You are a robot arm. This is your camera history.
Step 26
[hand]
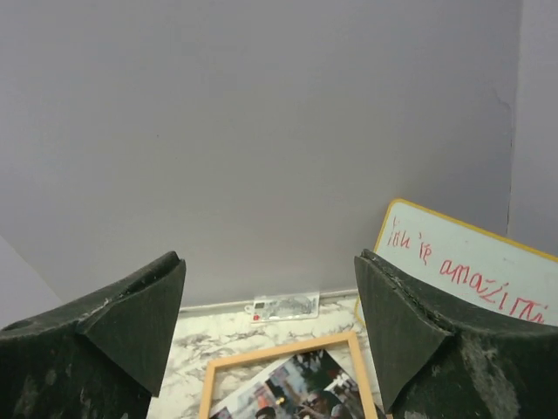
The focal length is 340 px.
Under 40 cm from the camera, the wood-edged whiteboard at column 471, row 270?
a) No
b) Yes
a

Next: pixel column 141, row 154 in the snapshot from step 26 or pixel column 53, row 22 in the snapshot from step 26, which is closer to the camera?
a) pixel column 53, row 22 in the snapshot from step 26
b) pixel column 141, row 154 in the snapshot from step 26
a

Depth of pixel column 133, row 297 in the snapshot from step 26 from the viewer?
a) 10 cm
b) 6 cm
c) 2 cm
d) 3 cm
a

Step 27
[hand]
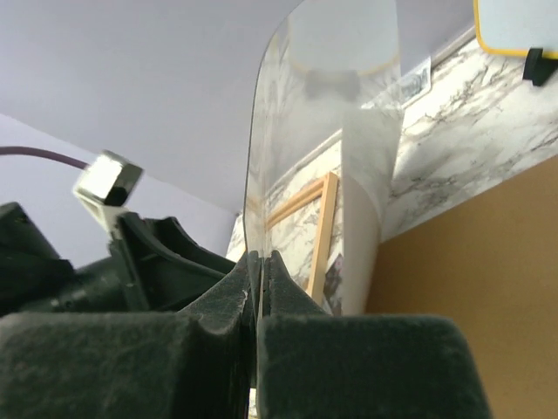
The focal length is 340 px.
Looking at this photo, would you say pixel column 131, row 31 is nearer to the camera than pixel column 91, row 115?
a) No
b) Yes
b

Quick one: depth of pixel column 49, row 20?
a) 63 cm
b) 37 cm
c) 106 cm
a

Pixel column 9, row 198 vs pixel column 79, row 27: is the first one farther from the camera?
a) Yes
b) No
a

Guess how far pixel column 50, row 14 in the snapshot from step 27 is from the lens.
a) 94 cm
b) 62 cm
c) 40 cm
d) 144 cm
b

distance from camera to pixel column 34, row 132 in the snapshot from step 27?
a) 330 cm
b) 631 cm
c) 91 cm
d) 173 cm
c

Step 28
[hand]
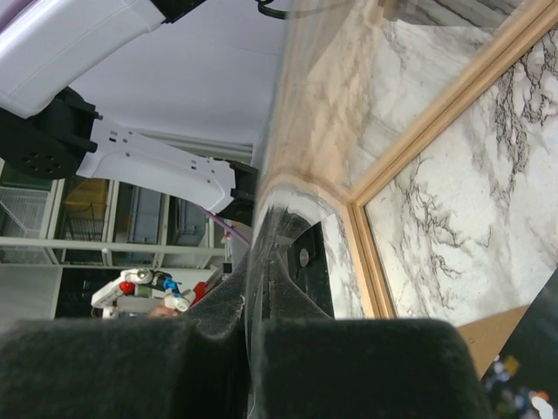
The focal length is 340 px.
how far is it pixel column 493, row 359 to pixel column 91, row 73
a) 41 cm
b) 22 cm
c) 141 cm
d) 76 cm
d

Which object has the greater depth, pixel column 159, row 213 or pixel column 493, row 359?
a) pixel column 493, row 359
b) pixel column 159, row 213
b

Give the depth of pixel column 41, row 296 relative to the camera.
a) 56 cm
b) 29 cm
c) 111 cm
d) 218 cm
d

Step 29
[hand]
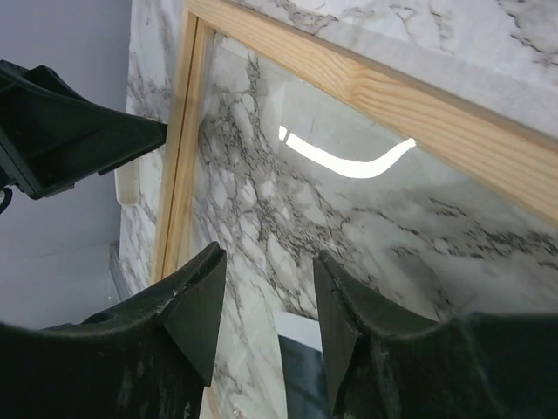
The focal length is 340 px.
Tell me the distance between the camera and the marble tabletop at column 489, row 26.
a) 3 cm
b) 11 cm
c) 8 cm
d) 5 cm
b

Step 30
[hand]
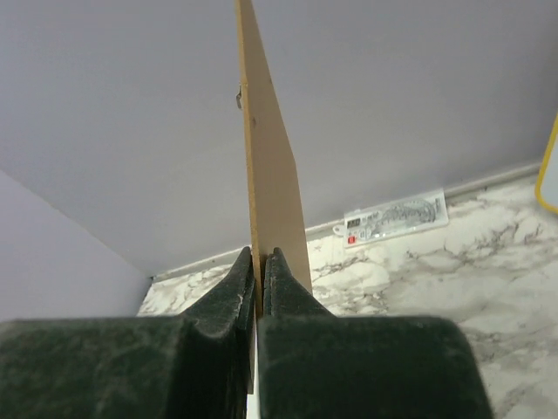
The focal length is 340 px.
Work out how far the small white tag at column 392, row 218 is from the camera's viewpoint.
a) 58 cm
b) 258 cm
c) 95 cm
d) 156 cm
a

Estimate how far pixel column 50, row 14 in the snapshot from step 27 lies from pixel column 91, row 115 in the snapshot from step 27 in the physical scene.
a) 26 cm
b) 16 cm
a

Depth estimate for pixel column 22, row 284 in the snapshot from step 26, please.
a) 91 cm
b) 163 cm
a

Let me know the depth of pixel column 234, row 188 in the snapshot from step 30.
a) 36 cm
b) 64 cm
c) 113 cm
b

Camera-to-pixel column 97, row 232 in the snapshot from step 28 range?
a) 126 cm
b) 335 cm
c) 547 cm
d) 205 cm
d

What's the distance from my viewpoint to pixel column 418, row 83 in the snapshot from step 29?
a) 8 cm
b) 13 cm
b

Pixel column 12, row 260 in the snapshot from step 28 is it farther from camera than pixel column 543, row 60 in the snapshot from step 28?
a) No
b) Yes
b

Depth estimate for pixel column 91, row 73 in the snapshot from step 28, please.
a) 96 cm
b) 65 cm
b

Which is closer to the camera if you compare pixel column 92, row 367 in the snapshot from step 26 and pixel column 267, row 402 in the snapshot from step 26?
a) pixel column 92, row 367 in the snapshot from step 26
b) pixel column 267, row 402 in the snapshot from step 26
a

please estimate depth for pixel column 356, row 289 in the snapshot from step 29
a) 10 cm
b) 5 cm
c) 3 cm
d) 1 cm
a

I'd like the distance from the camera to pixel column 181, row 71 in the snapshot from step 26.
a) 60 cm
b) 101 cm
a

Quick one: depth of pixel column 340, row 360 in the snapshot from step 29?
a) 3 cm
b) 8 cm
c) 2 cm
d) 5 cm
b

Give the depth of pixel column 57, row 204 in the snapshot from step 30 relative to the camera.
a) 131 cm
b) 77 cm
b

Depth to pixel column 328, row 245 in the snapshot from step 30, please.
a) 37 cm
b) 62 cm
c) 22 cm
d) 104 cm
b

